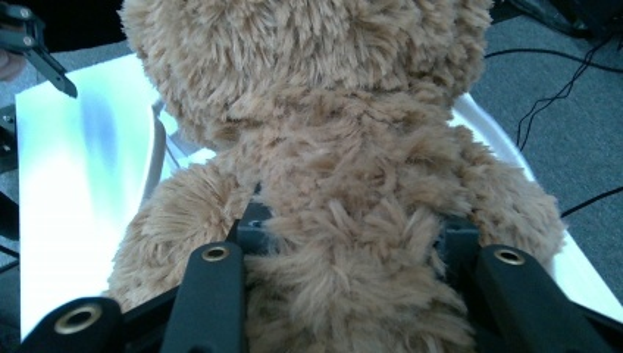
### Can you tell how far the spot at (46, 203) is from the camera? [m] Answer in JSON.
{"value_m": 0.392}

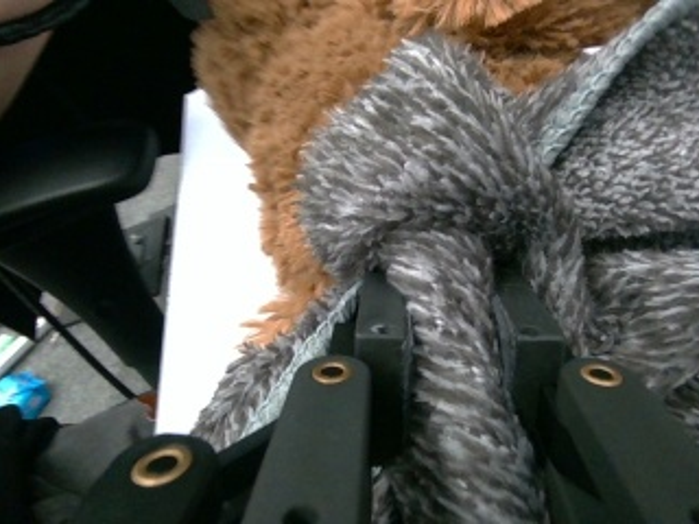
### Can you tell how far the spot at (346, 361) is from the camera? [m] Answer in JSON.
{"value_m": 0.071}

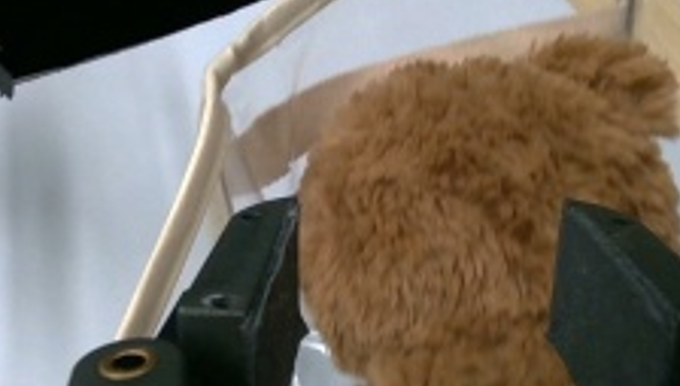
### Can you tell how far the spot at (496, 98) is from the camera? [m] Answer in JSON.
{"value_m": 0.198}

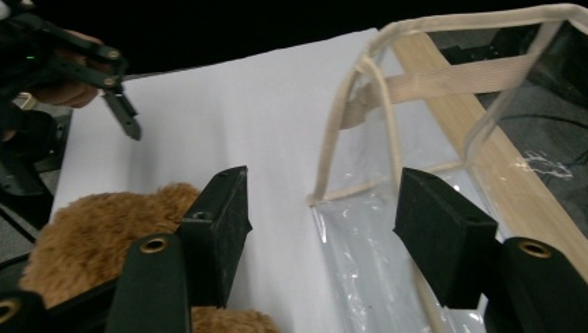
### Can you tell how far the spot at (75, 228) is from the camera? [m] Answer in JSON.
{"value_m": 0.213}

